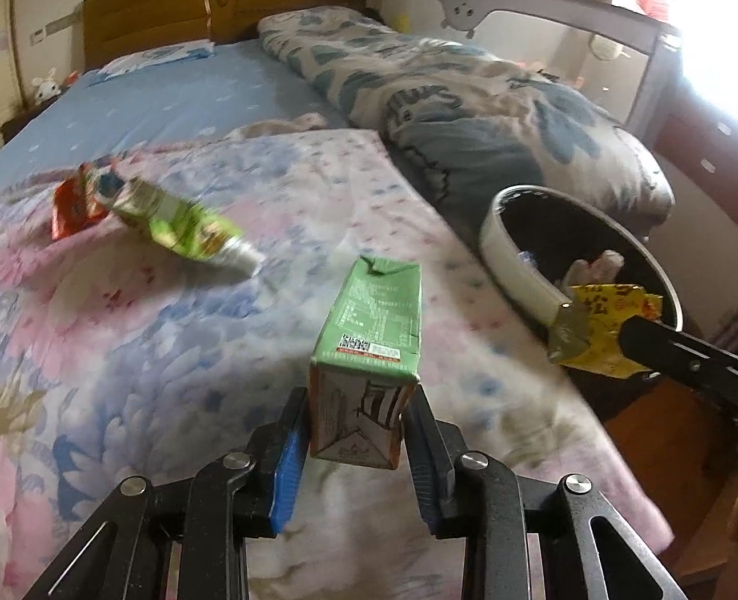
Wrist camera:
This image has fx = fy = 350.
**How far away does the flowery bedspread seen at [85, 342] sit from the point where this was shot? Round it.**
16 cm.

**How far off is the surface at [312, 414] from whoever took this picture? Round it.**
Maybe 11 cm.

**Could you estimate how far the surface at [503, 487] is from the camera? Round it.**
The surface at [503, 487] sits about 7 cm away.

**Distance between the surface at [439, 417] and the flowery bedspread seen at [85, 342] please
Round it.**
Around 21 cm, point to point.

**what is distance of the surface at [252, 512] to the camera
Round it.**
Around 6 cm.

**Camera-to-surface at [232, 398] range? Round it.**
About 16 cm.

